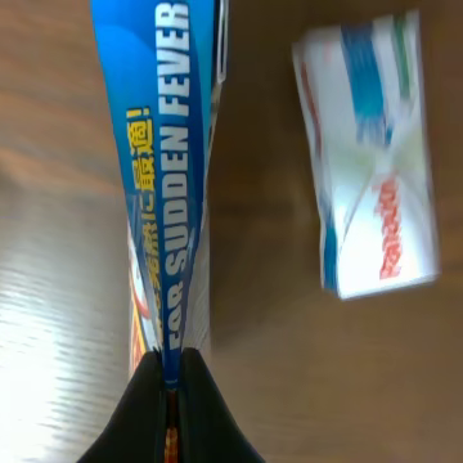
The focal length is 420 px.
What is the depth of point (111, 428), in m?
0.061
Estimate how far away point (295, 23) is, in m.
0.208
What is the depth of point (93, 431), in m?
0.244
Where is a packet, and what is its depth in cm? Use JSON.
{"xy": [356, 62], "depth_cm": 18.4}
